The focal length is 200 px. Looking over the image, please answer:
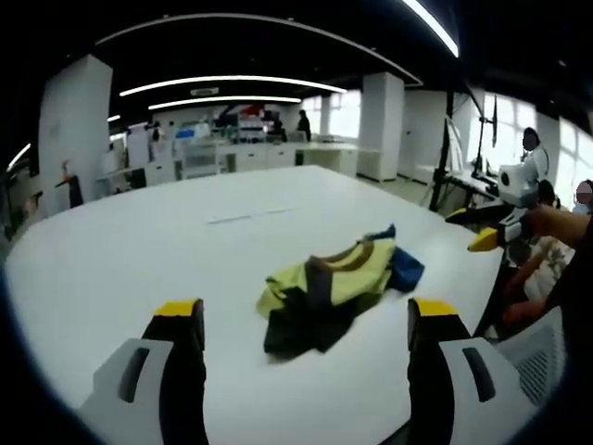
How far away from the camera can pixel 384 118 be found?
11.847ft

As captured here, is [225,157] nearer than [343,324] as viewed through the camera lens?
No

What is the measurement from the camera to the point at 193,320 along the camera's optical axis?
0.244 feet

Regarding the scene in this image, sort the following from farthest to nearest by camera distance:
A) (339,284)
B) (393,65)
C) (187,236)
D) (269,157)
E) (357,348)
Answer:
(393,65), (269,157), (187,236), (339,284), (357,348)

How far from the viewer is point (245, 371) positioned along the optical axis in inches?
6.64

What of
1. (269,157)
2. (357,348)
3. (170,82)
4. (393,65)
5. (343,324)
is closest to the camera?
(357,348)

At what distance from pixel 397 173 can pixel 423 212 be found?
15.448ft

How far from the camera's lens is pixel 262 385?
155 mm

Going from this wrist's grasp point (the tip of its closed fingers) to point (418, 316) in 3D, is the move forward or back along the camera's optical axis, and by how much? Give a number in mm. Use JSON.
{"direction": "back", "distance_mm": 48}

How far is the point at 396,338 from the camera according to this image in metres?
0.21

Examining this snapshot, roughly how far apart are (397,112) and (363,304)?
15.552 feet

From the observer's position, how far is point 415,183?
14.300 feet

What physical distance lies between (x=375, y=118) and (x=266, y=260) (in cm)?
448.8

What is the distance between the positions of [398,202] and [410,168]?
14.728 feet

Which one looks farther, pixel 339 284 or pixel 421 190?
pixel 421 190

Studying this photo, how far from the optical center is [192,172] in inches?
78.58

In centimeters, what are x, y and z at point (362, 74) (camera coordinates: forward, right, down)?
(363.4, 139.1, -343.8)

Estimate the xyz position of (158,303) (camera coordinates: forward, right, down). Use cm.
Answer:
(23.4, -23.9, 14.0)

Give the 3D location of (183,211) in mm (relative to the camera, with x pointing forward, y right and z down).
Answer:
(569, -404, -22)

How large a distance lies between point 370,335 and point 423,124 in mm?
5095

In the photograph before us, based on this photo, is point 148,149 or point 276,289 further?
point 148,149

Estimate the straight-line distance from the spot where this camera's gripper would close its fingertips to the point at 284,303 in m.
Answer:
0.14

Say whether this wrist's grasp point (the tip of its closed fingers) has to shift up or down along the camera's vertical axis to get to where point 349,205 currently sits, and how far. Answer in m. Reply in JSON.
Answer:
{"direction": "up", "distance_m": 0.095}

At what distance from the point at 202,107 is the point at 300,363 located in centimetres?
670.4

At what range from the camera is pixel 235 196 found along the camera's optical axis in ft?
2.32

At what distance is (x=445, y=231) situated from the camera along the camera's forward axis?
50.8cm

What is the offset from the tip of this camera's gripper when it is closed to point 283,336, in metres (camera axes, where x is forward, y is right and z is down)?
(0.080, -0.023, 0.090)
